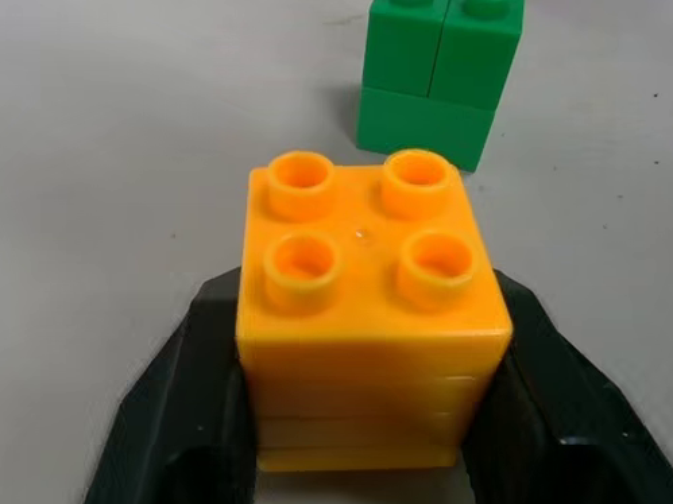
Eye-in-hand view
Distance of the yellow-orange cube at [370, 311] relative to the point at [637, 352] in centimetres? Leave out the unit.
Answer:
7.0
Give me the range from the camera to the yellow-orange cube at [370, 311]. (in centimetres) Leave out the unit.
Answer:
6.4
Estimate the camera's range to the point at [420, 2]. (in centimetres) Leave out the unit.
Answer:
11.7
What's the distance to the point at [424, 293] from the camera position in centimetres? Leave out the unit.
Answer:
6.3
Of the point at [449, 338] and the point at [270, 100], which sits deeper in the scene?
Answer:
point at [270, 100]
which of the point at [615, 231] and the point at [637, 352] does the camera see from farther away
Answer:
point at [615, 231]
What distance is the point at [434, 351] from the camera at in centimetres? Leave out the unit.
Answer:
6.4
